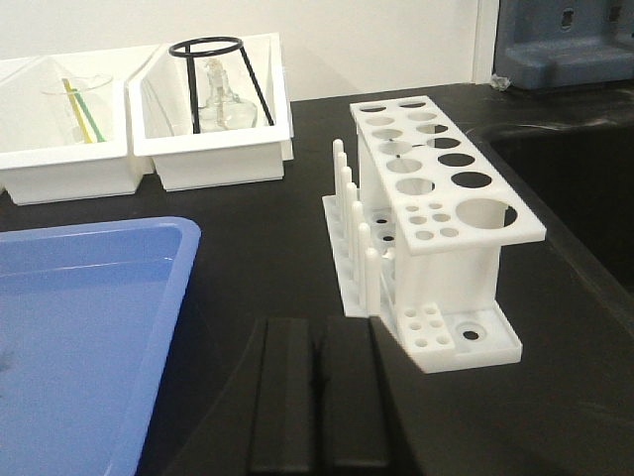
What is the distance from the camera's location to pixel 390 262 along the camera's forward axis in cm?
37.7

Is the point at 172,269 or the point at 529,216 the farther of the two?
the point at 172,269

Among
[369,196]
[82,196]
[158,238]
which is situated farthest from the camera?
[82,196]

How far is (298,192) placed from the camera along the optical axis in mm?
504

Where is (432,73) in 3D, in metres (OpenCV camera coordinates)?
(0.181, -0.238, 0.759)

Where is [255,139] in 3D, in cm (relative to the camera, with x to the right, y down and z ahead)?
(-6.1, -8.7, 48.5)

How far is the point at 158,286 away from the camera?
1.267 ft

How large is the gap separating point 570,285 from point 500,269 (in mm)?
47

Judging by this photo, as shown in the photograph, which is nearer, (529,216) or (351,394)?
(351,394)

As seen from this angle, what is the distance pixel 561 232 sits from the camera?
0.41 metres

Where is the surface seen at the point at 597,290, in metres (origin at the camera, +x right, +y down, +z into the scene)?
(0.198, 0.044, 0.344)

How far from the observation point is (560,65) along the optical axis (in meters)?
0.65

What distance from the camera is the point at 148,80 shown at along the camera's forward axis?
0.53m

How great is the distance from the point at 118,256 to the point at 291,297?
0.16 metres

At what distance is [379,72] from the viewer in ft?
2.47

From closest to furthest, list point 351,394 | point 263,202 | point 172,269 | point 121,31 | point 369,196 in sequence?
point 351,394
point 172,269
point 369,196
point 263,202
point 121,31

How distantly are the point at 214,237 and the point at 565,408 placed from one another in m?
0.30

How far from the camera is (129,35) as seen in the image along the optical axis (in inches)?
27.58

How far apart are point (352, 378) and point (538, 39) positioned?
2.487 feet

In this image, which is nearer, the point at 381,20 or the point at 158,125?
the point at 158,125

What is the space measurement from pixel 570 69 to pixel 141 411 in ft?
2.16

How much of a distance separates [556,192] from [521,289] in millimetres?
330

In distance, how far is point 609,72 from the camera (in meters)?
0.66
